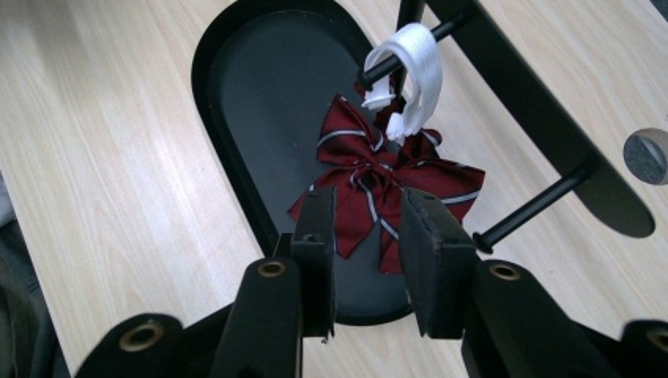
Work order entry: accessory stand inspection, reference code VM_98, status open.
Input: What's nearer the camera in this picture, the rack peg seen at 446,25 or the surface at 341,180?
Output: The rack peg seen at 446,25
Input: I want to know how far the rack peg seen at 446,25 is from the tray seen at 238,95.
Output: 23.7 cm
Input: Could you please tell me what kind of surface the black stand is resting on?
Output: It is resting on a light wood-grain tabletop.
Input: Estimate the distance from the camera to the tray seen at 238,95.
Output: 31.6 cm
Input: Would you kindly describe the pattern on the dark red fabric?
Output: Light grey stripes
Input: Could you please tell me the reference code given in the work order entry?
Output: VM_98
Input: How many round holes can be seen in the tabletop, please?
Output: Just one
